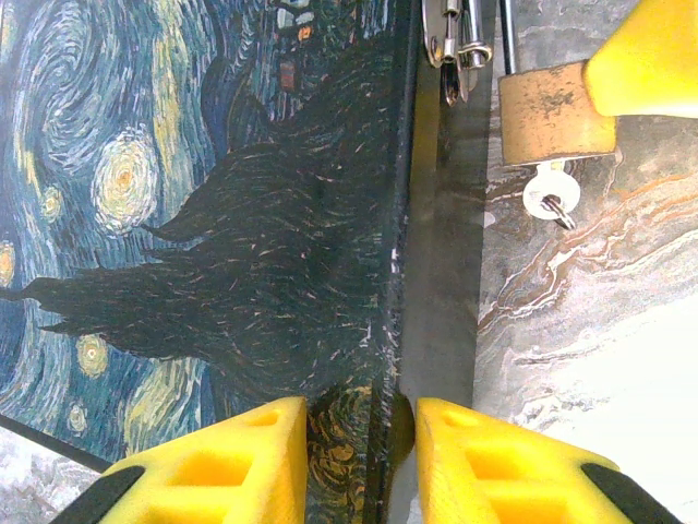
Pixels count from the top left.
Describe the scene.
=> A box-like object decorated with a swirling, Starry Night-style painting lies on a grey and white marbled surface. A worn brass padlock with a key in it sits to the right, near a metal latch. Yellow gripper parts show at the bottom and upper right.
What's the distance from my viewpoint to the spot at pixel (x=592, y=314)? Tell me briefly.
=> Looks like 5.6 inches.
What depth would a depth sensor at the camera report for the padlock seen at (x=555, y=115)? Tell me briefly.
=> 4.7 inches from the camera.
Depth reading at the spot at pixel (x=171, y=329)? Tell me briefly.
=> 4.6 inches from the camera.
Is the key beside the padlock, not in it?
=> No, the key is inserted in the padlock.
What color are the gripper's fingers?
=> Yellow, with some black
